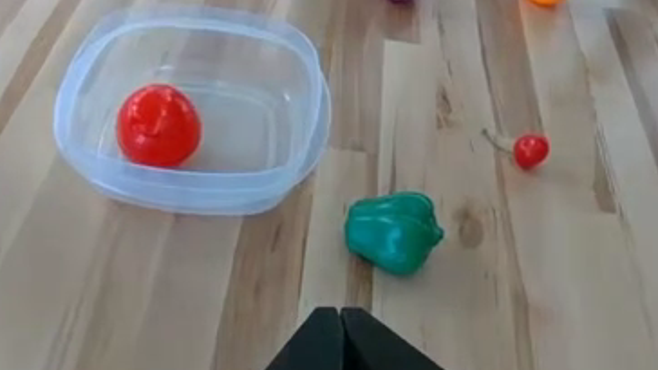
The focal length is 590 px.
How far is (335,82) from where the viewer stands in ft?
1.58

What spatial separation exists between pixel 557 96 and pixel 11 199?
0.43 m

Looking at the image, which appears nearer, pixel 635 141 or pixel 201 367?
pixel 201 367

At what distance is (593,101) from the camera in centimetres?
51.4

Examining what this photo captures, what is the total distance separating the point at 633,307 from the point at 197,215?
0.29m

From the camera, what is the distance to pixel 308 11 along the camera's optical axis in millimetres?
540

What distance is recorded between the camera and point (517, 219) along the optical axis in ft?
1.35

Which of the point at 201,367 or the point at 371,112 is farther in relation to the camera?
the point at 371,112

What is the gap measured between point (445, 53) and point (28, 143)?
346 millimetres

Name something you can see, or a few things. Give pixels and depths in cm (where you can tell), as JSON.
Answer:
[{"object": "tupperware", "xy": [196, 109]}, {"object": "red fruit", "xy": [159, 123], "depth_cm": 37.0}]

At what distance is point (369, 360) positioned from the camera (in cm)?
8.2

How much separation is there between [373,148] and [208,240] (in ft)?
0.47

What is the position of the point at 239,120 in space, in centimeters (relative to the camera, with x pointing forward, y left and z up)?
(43.1, 6.6, 4.7)

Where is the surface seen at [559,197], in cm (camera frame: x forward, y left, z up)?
(43.0, -16.4, -1.0)

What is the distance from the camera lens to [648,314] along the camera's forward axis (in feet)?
1.25

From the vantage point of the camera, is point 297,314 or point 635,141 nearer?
point 297,314

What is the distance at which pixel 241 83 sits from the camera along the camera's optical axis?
1.492ft

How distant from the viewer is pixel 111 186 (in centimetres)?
37.2
